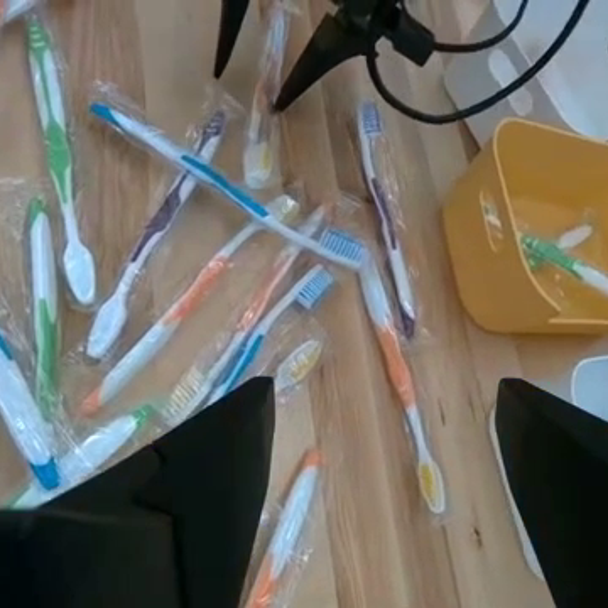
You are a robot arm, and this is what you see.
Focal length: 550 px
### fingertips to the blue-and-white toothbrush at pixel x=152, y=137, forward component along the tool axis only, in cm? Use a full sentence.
Looking down the gripper's axis, the fingertips are behind the blue-and-white toothbrush at pixel x=152, y=137 by 23.7 cm.

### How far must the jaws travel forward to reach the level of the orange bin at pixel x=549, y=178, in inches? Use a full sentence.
In the pointing direction, the distance still to close between the jaws and the orange bin at pixel x=549, y=178 is 14.2 in.

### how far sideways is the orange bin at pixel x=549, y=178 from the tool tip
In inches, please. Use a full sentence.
Relative to the jaws, the side-to-side position of the orange bin at pixel x=549, y=178 is 6.5 in right.

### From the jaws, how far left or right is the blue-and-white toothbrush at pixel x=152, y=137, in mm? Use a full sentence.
For the fingers to line up with the blue-and-white toothbrush at pixel x=152, y=137, the hand should shift 117 mm left.

